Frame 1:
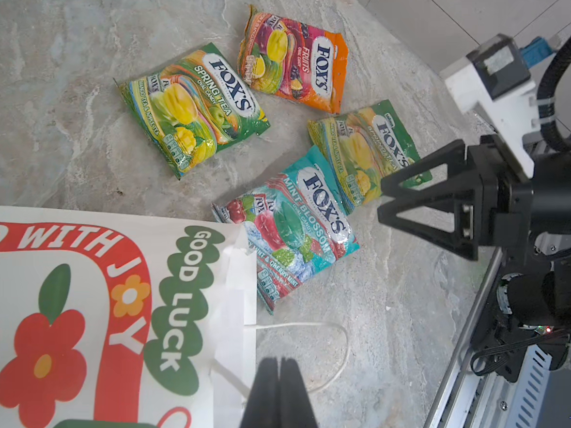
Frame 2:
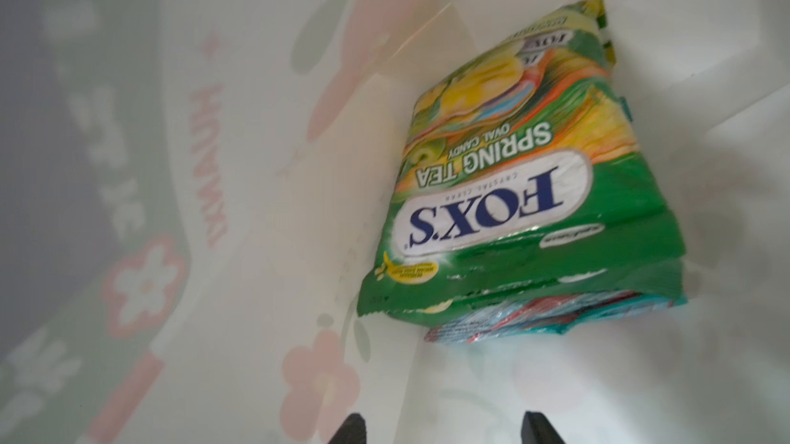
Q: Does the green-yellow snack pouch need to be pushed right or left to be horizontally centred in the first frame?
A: right
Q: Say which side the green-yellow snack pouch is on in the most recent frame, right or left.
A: right
